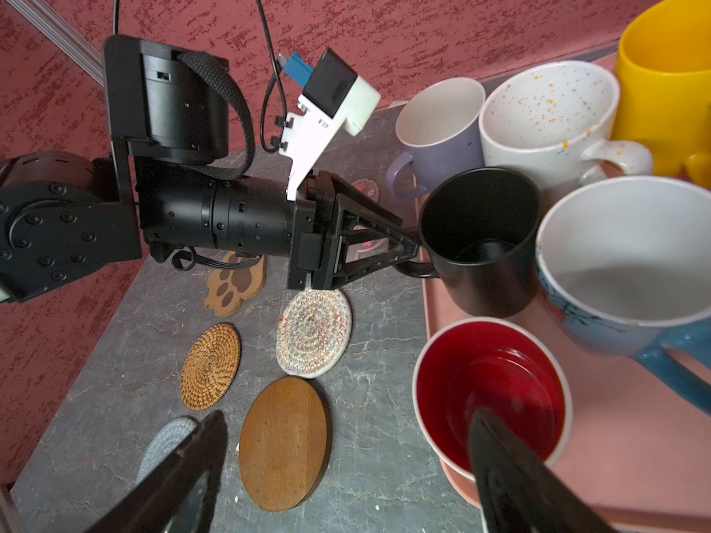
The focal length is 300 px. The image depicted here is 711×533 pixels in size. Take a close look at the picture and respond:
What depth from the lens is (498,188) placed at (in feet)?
0.76

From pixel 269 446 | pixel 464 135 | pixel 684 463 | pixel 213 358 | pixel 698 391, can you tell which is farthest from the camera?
pixel 213 358

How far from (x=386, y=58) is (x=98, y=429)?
0.70 metres

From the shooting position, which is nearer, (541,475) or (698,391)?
(541,475)

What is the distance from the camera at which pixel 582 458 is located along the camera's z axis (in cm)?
20.8

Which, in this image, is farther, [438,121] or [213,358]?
[213,358]

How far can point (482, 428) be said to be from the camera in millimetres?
89

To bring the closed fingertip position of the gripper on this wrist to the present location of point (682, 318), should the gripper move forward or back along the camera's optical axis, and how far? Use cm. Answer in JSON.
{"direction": "forward", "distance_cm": 4.3}

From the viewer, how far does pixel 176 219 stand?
0.20 metres

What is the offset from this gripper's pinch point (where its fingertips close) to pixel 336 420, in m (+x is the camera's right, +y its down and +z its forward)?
(-0.015, 0.093, 0.201)

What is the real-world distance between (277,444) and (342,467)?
2.83 inches

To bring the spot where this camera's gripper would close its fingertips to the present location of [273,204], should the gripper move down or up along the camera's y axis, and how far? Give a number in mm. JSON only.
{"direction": "up", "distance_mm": 90}

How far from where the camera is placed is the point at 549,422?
0.22 m

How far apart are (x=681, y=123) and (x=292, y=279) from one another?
28.6cm

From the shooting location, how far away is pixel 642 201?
0.578ft

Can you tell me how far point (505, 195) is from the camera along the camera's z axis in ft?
0.76

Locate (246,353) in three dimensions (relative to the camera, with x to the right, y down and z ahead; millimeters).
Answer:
(-144, 107, 391)

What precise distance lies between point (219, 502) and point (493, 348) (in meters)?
0.31

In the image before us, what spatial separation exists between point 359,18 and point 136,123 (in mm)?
373

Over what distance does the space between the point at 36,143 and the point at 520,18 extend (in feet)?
2.71

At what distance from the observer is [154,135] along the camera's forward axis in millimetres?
174

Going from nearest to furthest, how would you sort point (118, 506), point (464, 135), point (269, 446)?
1. point (118, 506)
2. point (464, 135)
3. point (269, 446)

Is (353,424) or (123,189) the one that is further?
(353,424)

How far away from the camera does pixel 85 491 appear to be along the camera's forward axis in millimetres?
407

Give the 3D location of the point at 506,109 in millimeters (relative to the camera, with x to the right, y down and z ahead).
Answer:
(134, -131, 269)

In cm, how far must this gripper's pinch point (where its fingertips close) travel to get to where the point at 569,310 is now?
14.1

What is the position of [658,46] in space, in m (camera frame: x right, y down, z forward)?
(0.228, -0.155, 0.232)
